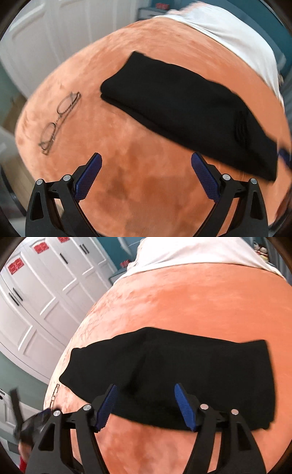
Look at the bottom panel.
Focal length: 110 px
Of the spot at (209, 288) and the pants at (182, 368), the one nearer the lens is the pants at (182, 368).
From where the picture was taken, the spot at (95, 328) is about 49.1 cm away.
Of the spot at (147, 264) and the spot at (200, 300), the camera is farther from the spot at (147, 264).
